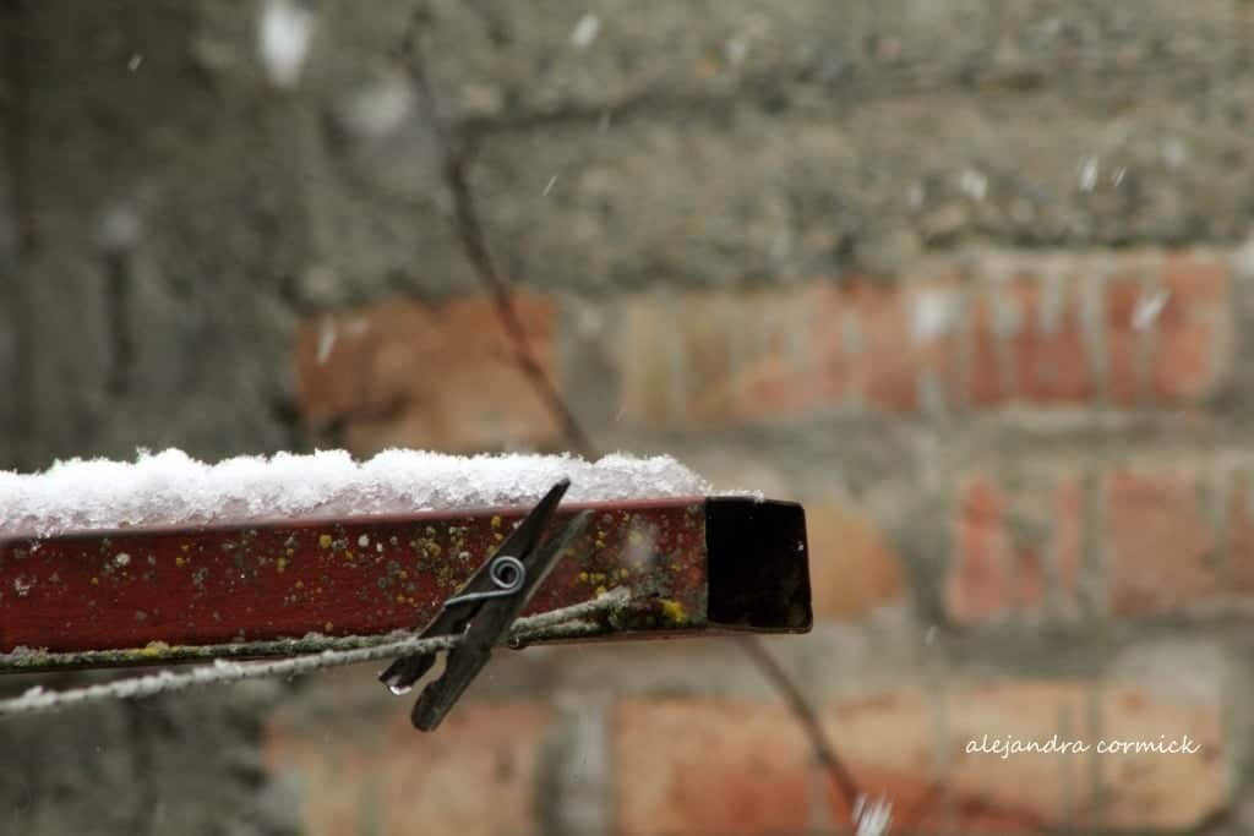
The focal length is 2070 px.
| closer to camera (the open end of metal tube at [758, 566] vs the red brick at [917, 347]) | the open end of metal tube |
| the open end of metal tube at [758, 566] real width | 3 cm |
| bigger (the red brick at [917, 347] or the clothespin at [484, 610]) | the red brick |
